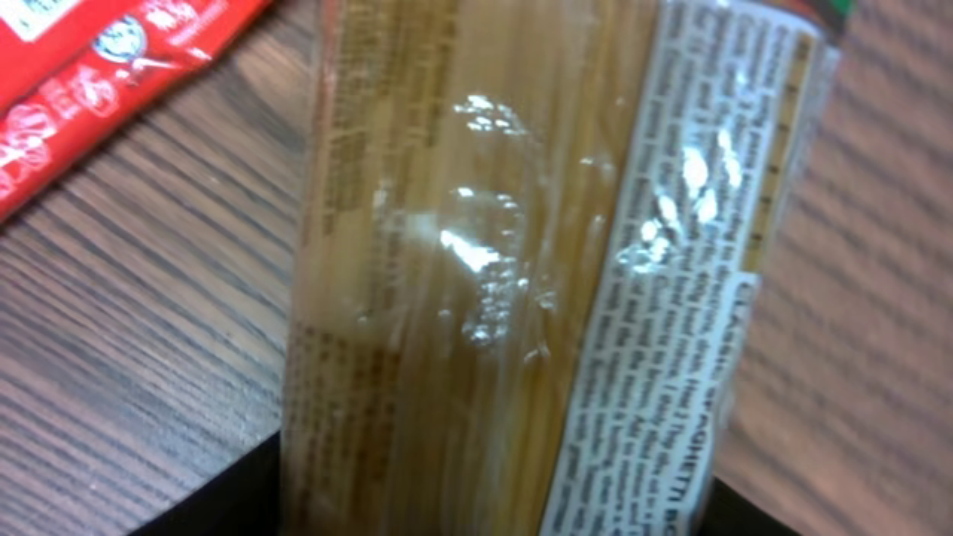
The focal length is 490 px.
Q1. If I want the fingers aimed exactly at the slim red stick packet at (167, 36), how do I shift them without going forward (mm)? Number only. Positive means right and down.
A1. [-51, -73]

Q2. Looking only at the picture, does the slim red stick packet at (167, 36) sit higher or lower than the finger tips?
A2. higher

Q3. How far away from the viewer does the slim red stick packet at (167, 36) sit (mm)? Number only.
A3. 80

